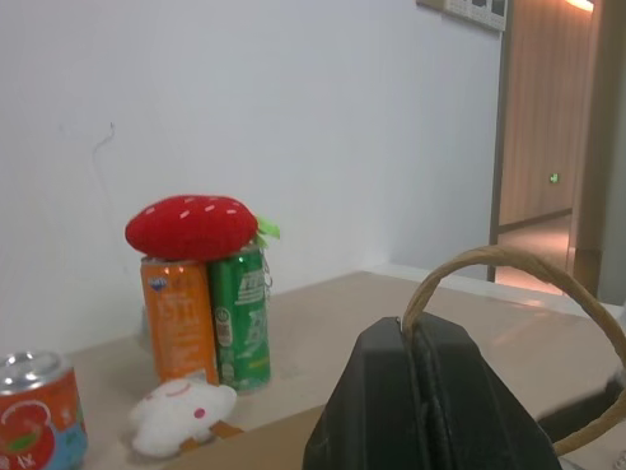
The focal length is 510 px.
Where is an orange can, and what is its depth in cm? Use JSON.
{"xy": [176, 285], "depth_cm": 44.7}
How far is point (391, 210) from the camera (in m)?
0.995
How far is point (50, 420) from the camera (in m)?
0.359
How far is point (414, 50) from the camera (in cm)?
96.8
